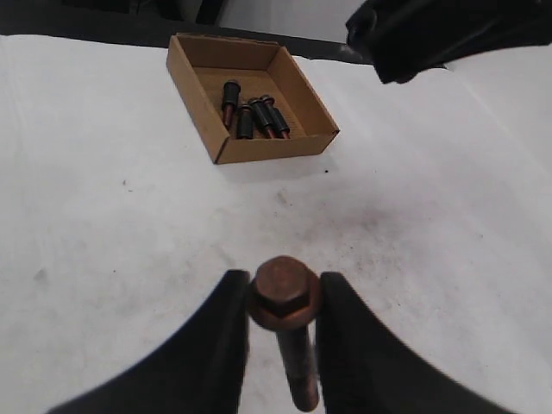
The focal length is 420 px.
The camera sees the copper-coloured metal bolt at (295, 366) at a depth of 0.129 meters.
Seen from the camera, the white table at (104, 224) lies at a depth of 0.340 meters.
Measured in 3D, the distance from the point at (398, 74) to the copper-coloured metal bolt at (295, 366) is 0.129 meters.
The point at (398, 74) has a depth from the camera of 0.188 meters.
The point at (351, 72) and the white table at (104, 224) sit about 0.482 meters from each other.
